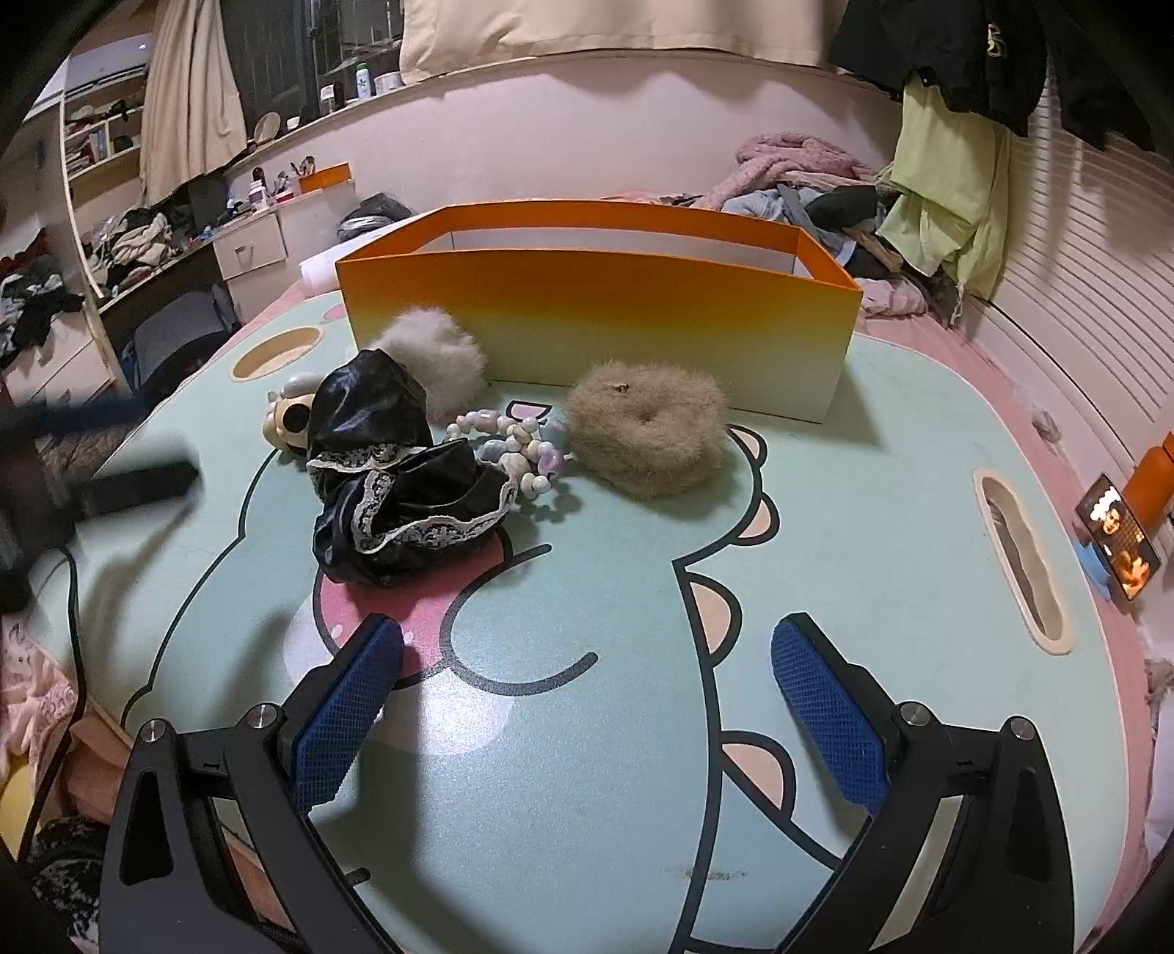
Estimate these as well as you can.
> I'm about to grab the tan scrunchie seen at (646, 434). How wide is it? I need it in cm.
roughly 6.1 centimeters
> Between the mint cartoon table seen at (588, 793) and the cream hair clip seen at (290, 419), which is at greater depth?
the cream hair clip
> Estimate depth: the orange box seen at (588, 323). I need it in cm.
roughly 18.7 centimeters
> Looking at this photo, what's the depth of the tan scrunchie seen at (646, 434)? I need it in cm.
roughly 15.7 centimeters
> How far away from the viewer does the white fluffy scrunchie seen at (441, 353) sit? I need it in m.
roughly 0.187 meters
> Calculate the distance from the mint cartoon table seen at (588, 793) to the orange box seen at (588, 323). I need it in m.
roughly 0.176 meters
